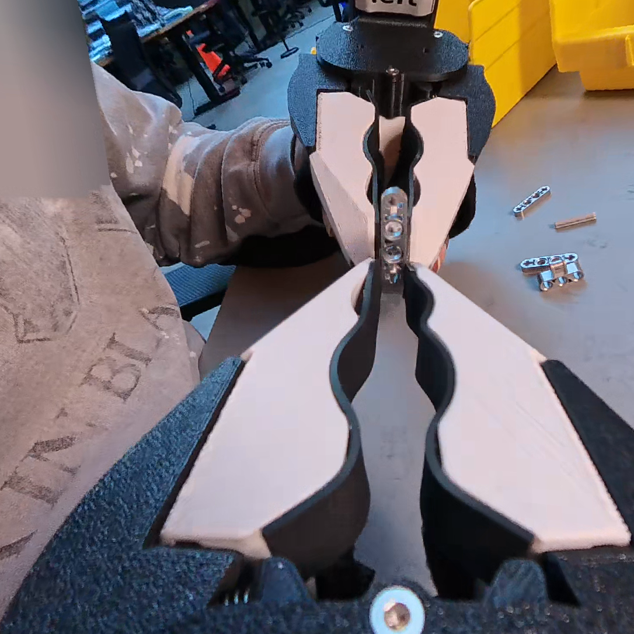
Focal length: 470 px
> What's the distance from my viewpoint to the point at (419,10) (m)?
The depth is 0.227 m.
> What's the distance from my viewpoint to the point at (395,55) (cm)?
Roughly 21.6 cm from the viewpoint.
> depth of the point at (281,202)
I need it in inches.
Roughly 13.5 in.
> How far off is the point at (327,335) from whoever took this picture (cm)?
Its depth is about 10.4 cm.
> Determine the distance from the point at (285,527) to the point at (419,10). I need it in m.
It comes to 0.248 m.
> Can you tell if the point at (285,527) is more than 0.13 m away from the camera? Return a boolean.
false
